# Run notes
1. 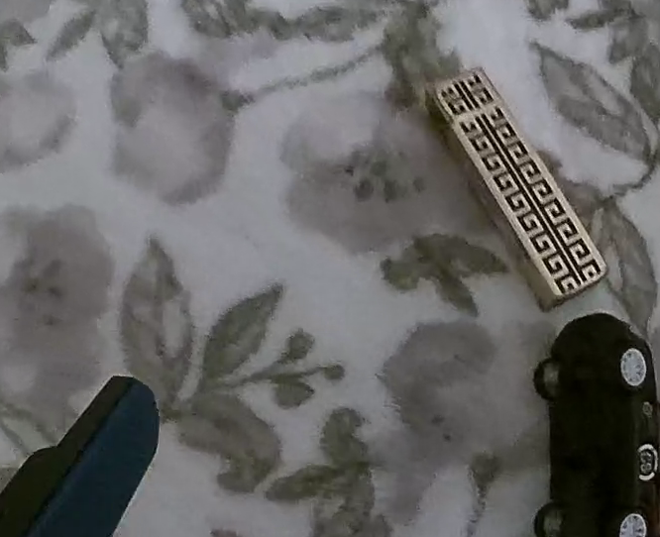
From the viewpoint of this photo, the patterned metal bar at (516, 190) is 17.6 cm away.
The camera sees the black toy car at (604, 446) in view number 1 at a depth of 14.2 cm.
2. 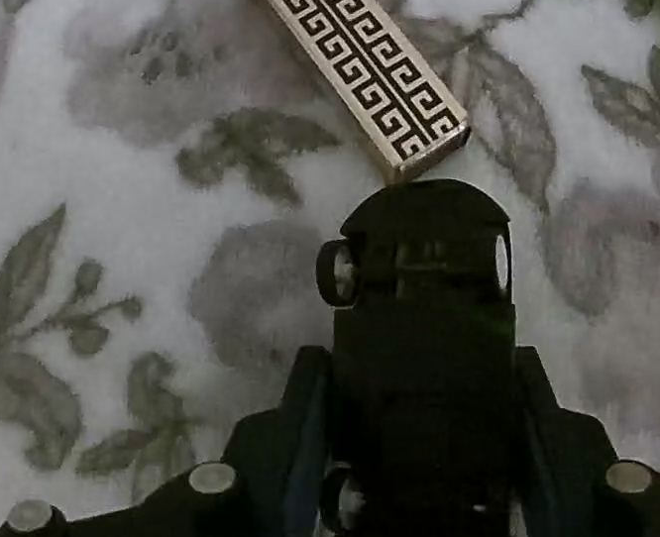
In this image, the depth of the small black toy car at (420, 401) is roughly 10.2 cm.
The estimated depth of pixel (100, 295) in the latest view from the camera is 13.7 cm.
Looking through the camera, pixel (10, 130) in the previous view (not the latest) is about 21.5 cm away.
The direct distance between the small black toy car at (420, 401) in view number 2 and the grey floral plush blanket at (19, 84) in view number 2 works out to 13.3 cm.
